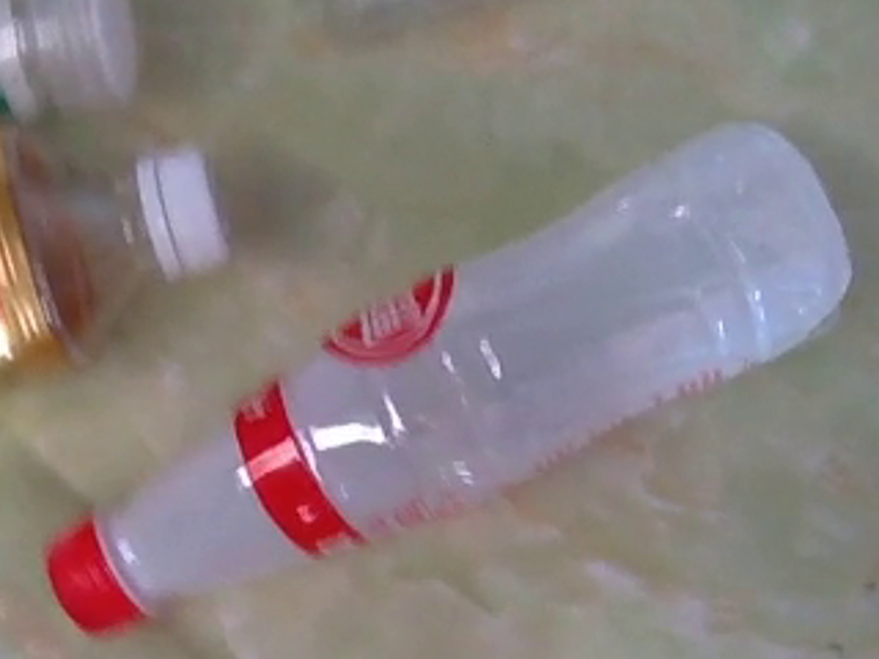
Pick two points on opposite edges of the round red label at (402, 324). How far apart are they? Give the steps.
Actual span ~ 2.9 cm
Opposite edges: (339, 356), (450, 301)
Span in the image = sqrt((450 - 339)**2 + (356 - 301)**2) = 124 px
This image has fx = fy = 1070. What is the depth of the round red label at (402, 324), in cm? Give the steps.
Distance = focal length * actual span / span in the image = 1070 * 2.9 / 124 = 25.0 cm
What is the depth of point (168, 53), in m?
0.32
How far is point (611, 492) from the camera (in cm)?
28.8
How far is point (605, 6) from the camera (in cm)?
31.1
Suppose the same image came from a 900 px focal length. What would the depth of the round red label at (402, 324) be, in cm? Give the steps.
Distance = focal length * actual span / span in the image = 900 * 2.9 / 124 = 21.0 cm
